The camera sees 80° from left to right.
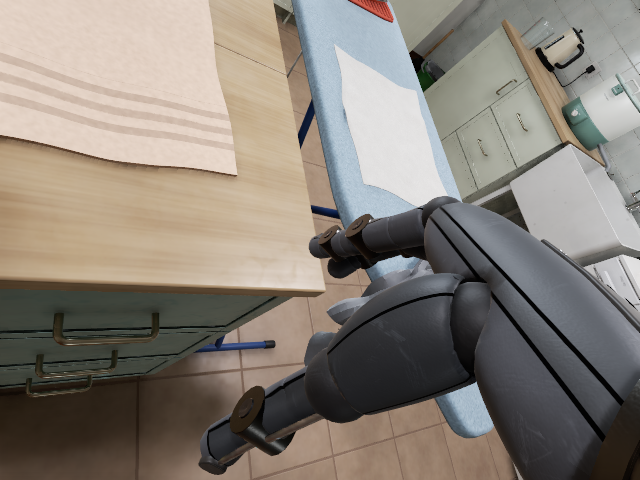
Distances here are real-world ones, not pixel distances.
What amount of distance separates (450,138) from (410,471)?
1.919m

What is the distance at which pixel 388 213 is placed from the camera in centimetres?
66.1

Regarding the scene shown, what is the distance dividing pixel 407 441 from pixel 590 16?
9.080ft

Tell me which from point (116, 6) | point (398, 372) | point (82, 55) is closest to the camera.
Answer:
point (398, 372)

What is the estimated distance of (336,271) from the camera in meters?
0.184

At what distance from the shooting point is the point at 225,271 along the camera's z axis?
0.445 metres

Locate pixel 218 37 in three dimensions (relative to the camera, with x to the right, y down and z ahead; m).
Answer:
(-0.161, -0.322, 0.611)

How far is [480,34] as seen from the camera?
3.053 m

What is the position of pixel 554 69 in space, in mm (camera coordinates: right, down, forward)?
(1511, -1098, 2474)

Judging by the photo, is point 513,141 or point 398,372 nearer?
point 398,372

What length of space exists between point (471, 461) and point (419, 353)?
6.958 feet

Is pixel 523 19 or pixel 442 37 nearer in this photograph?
pixel 523 19

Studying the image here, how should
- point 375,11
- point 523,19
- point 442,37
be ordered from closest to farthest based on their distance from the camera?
point 375,11
point 523,19
point 442,37

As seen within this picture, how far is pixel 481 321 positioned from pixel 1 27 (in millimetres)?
542

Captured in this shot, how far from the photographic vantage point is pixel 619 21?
91.09 inches

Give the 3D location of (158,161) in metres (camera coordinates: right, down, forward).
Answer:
(-0.187, -0.091, 0.445)

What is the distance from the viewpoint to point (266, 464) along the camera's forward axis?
1.231m

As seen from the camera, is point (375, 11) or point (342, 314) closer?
point (342, 314)

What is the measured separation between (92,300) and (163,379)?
0.811 metres

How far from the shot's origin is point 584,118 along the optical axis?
2015mm

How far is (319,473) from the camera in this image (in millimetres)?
1327

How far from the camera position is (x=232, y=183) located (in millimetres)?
505

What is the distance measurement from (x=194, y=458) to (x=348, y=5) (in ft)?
4.227
